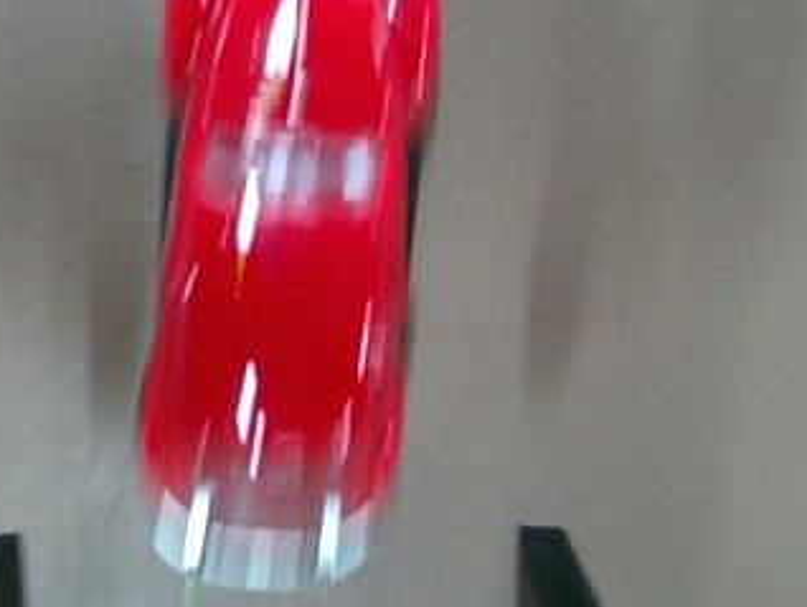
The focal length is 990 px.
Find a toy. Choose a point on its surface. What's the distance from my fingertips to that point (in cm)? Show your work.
Where the fingertips would meet: pixel (273, 563), depth: about 16.4 cm
Toy: pixel (303, 3), depth: about 12.2 cm
Ahead = object depth - fingertip depth = 12.2 - 16.4 = -4.2 cm
Right of the fingertips: about 0.6 cm
Down from the fingertips: about -8.5 cm
Distance = sqrt(ahead^2 + right^2 + down^2) = sqrt((-4.2)^2 + 0.6^2 + (-8.5)^2) = 9.5 cm
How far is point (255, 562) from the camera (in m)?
0.13
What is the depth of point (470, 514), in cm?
17.8
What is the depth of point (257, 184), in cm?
12.0
